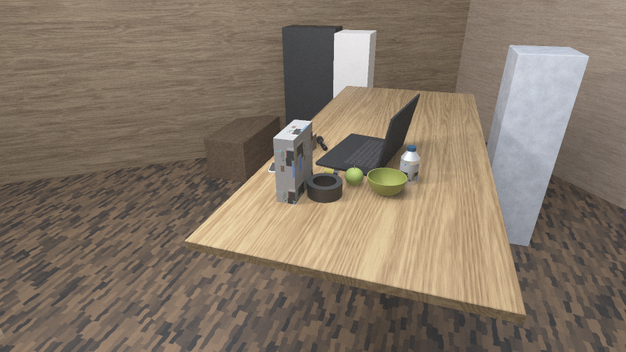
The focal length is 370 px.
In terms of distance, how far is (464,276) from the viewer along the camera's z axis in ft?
2.771

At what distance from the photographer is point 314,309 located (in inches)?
76.34

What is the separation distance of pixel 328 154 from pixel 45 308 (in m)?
1.770

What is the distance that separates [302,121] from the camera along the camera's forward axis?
1183 millimetres

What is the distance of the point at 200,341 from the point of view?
1770 millimetres

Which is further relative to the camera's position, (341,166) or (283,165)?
(341,166)

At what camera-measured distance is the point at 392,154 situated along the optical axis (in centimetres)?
140.7

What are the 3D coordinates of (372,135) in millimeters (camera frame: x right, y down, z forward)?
(267, -182, 1658)

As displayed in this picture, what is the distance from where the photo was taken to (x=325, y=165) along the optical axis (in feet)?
4.471

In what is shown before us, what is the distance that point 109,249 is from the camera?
7.884 ft

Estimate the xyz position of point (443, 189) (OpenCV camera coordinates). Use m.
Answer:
(0.430, 0.045, 1.209)

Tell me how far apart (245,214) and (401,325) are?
1.182 m

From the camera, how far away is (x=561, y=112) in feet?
6.568

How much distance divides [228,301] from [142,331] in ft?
1.413

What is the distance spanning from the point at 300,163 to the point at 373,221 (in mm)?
279

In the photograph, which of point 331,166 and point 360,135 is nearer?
point 331,166

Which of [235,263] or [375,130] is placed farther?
[235,263]
